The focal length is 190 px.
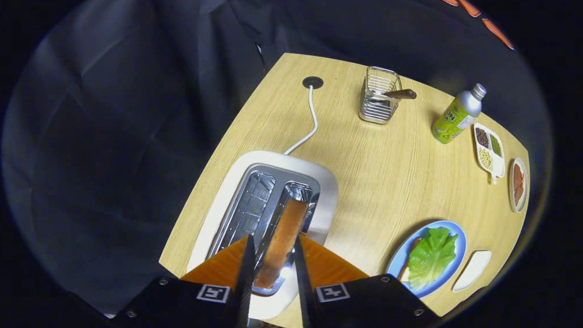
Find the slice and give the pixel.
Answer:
(283, 241)

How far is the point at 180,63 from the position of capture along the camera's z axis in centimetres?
51.8

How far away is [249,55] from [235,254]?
86.8cm

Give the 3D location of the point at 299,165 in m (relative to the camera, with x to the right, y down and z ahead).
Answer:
(0.008, 0.002, 0.197)

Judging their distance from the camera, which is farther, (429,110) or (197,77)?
(197,77)

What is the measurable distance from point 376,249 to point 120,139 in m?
0.757

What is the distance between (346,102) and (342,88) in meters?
0.058

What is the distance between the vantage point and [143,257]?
493 mm

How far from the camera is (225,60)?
659 mm

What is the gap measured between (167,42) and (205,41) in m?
0.162

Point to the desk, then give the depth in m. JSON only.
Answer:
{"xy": [379, 176], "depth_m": 0.343}

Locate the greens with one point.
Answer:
[432, 256]

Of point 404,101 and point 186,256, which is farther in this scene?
point 404,101

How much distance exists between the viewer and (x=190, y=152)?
2.320 ft

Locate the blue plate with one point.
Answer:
(460,247)

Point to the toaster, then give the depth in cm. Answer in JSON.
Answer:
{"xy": [270, 211], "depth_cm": 19.2}

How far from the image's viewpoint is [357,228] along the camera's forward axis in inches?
12.19

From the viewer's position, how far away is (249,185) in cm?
21.1

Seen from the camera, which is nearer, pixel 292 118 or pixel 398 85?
pixel 398 85

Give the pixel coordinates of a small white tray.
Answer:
(472,270)

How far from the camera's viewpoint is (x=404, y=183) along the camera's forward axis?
0.329m

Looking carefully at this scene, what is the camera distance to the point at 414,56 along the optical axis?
0.420 m

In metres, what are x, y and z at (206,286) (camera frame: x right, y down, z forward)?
(-0.038, 0.066, 0.064)
